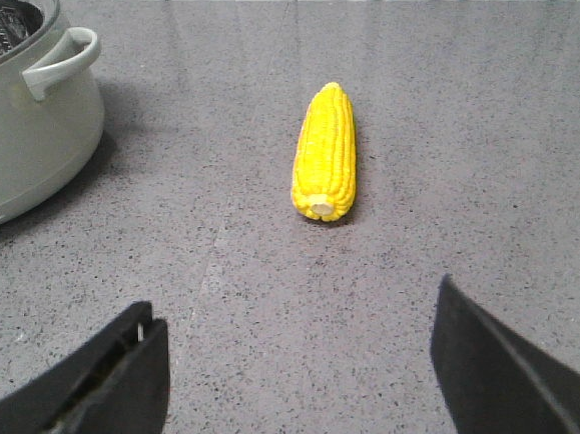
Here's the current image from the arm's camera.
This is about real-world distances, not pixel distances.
Question: need distance the point at x=472, y=433 to the point at x=8, y=286
Answer: 36.7 centimeters

Question: Please tell me the depth of the point at x=546, y=166 as seen from the camera.
Answer: 44.0 centimeters

Question: Distance from camera: which is greater, the point at x=245, y=48 or the point at x=317, y=131?
Answer: The point at x=245, y=48

Question: From the camera, how far is the point at x=472, y=433?
Answer: 9.7 centimeters

Question: i need the depth for the point at x=527, y=120
Answer: 48.9 centimeters

Question: How far is it from the point at x=317, y=131 over to the point at x=546, y=166?
Answer: 20.7 centimeters

Question: How far is the point at x=8, y=286 from me, looking through this camera?
Answer: 37.1 centimeters

